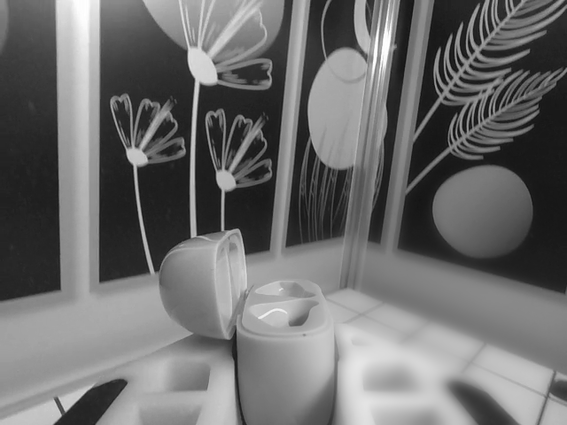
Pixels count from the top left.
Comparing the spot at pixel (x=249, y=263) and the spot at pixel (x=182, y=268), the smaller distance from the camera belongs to the spot at pixel (x=182, y=268).
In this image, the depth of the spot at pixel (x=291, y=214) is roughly 697 mm.
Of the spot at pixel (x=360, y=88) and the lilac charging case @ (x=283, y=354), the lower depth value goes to the lilac charging case @ (x=283, y=354).
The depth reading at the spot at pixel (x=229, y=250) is 87 mm.
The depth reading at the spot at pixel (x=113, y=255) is 457 mm.
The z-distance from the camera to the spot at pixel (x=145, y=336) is 508 mm.
